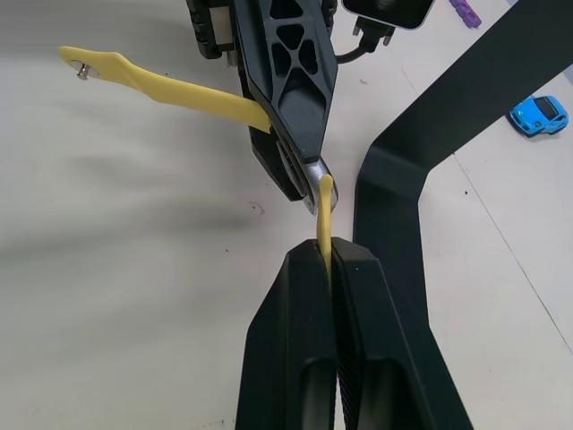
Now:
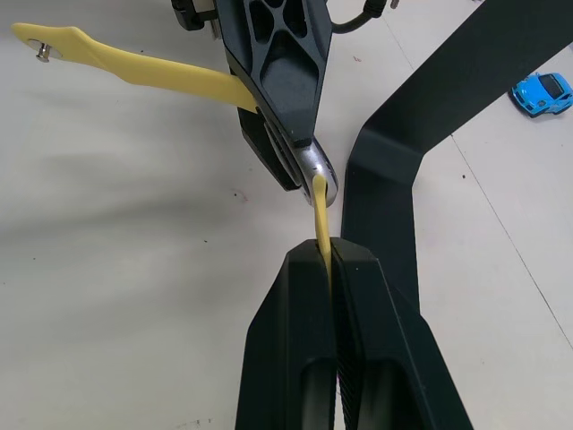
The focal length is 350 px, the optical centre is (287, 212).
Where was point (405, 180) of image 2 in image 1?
[411, 195]
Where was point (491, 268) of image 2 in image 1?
[494, 280]
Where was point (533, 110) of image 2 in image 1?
[529, 130]
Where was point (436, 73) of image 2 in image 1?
[440, 96]
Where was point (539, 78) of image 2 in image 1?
[534, 100]
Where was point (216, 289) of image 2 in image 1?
[237, 296]
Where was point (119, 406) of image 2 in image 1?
[149, 404]
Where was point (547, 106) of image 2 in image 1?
[543, 126]
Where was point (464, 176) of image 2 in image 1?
[466, 193]
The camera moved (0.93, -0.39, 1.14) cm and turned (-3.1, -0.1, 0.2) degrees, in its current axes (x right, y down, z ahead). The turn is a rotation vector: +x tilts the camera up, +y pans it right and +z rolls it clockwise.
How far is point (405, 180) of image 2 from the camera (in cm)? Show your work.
Same point in image 1: (411, 195)
Lens distortion: small
With the camera's turn undone = (411, 195) rotated by (3.1, 0.1, -0.2) degrees = (412, 175)
Disparity in x = 412 - 405 = 7 px, too small to triangulate
Depth by eye: about 24.6 cm
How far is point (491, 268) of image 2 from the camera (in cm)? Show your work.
Same point in image 1: (494, 280)
Lens distortion: small
With the camera's turn undone = (494, 280) rotated by (3.1, 0.1, -0.2) degrees = (493, 260)
Disparity in y = 260 - 268 = -8 px, too small to triangulate
Depth by eye: about 25.2 cm
